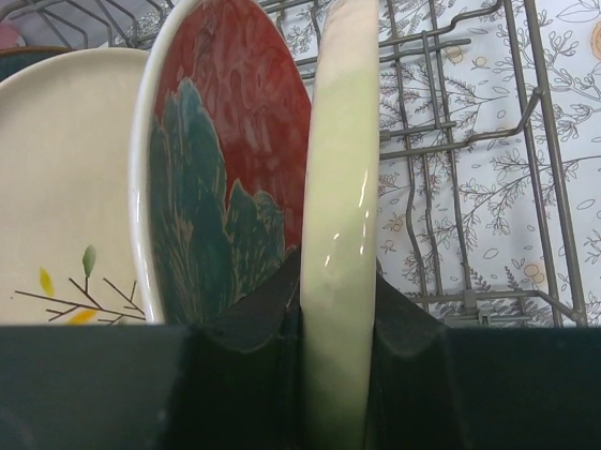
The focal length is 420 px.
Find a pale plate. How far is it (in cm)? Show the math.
Pixel: (339, 229)
Opposite edges: (305, 217), (375, 219)
Size in pixels = √((375 - 305)² + (219 - 217)²) = 70 px
Actual size ≈ 1.5 cm
Distance from the camera = focal length · actual size / size in pixels = 420 · 1.5 / 70 = 9.0 cm
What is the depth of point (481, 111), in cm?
29.2
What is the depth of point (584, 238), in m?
0.27
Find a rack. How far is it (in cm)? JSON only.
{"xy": [79, 2], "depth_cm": 35.6}
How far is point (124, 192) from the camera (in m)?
0.22
